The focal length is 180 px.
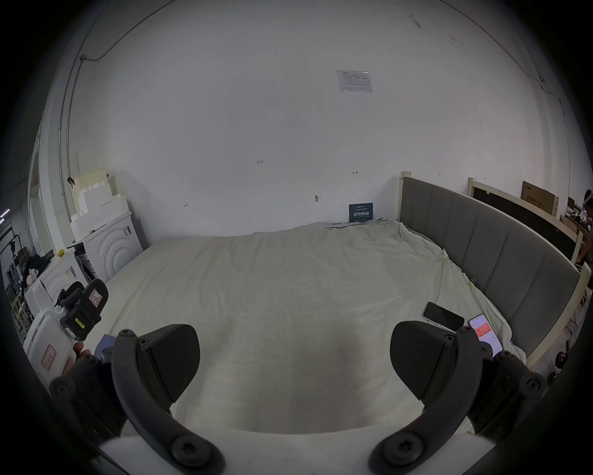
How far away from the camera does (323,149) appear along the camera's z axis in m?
1.009

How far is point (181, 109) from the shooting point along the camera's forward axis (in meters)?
0.848

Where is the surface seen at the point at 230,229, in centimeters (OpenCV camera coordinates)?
(-49.5, -6.5, 124.5)

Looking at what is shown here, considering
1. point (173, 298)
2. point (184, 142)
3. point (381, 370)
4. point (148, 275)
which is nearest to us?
point (381, 370)

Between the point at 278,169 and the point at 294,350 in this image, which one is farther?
the point at 278,169

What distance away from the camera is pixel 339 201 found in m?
1.152

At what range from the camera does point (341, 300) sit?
55.1 centimetres

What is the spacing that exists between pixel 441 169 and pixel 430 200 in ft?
2.090

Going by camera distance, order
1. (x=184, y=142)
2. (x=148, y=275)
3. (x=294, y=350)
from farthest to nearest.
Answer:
(x=184, y=142) → (x=148, y=275) → (x=294, y=350)

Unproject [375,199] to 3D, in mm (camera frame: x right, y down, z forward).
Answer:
(552, -267, 1138)

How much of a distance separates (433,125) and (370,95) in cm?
54.0

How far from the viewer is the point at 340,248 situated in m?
0.850

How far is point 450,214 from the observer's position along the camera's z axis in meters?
0.574

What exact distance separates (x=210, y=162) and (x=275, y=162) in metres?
0.457

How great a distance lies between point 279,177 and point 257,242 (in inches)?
17.47

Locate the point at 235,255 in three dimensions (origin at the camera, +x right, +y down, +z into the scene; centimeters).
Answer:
(-33.0, 9.3, 91.0)

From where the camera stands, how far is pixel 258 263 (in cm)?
81.3

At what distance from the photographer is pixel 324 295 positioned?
1.918 feet

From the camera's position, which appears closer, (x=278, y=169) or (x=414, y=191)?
(x=414, y=191)

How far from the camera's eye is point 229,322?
1.664 ft

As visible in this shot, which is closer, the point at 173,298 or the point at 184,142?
the point at 173,298

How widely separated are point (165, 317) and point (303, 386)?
1.842ft

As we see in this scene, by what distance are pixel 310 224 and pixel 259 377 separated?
0.996 meters
